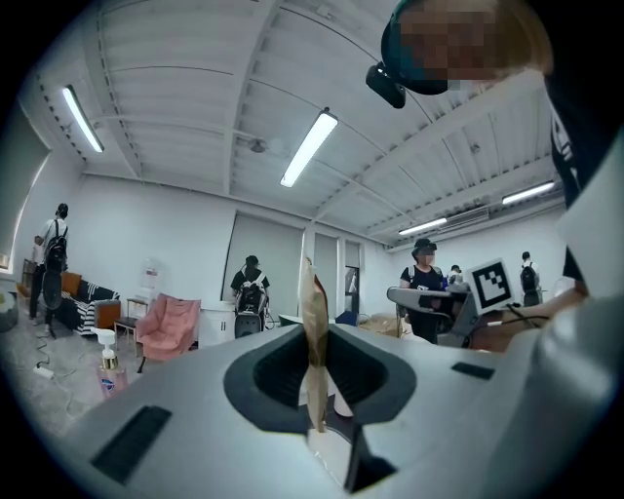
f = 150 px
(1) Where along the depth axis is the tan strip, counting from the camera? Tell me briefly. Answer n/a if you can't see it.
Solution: 0.09m, roughly.
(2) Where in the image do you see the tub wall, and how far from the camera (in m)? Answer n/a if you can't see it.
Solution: n/a
